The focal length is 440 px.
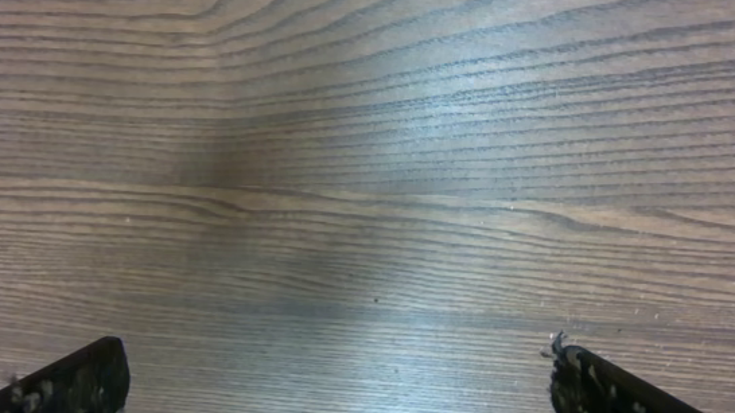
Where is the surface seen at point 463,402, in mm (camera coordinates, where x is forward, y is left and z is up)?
(289, -63, -129)

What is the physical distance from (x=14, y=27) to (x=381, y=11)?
0.697 feet

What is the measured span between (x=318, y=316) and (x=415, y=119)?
0.14 meters

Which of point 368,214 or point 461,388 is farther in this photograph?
point 461,388

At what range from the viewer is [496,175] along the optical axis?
0.26 metres

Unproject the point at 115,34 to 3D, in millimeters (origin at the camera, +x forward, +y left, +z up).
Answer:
(243, 145, 99)

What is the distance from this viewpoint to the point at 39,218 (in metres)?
0.26

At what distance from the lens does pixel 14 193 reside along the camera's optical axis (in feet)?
0.85

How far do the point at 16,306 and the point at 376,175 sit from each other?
0.819 ft

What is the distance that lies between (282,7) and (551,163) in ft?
0.59

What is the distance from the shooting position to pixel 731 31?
0.25 m

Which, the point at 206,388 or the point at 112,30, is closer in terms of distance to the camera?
the point at 112,30

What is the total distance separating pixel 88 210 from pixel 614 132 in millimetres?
319

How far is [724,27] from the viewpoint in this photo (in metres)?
0.25

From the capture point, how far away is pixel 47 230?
0.26 m

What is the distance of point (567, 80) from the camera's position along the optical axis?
0.25 m

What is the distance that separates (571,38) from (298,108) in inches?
6.23

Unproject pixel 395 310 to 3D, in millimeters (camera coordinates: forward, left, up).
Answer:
(276, -17, -65)

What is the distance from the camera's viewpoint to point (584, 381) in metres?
0.09

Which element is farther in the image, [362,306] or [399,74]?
[362,306]

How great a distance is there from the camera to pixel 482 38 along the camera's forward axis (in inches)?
9.75
